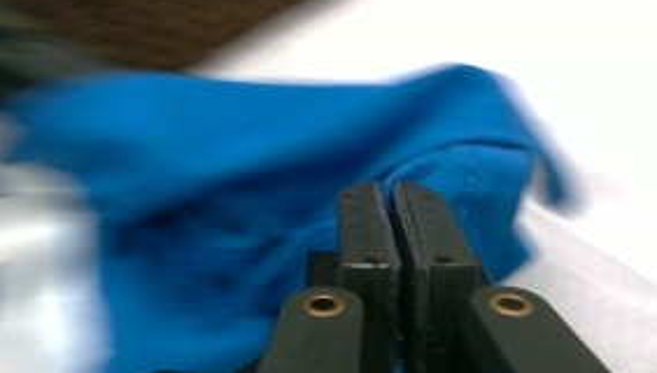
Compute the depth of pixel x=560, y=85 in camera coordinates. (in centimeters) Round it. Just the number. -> 26
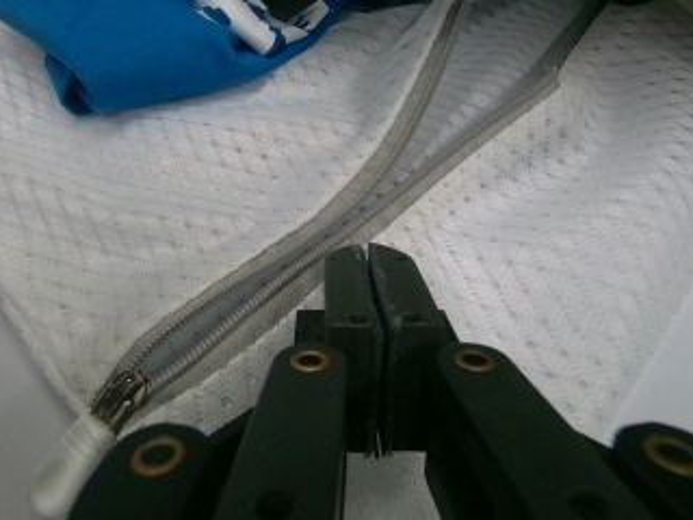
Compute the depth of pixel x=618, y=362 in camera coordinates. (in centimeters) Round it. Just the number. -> 12
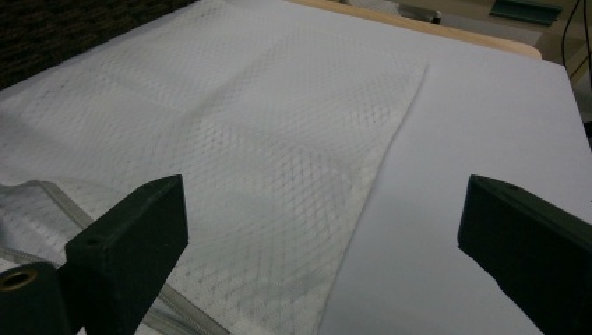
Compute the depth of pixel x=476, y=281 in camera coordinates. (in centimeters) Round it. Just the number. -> 16
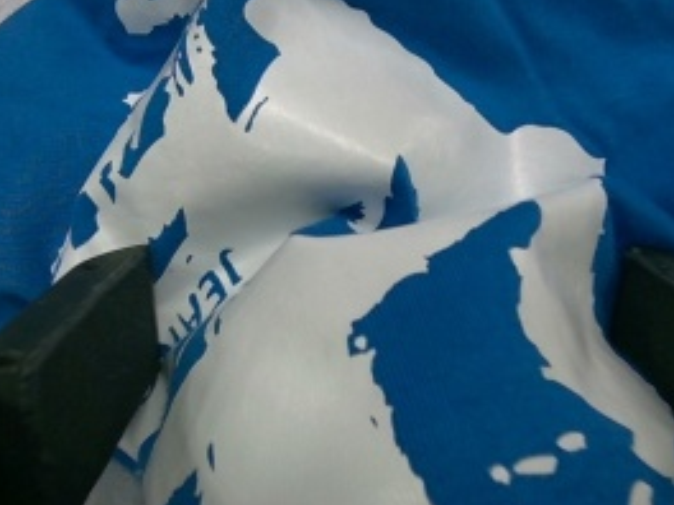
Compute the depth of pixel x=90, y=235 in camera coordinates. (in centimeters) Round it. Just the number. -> 9
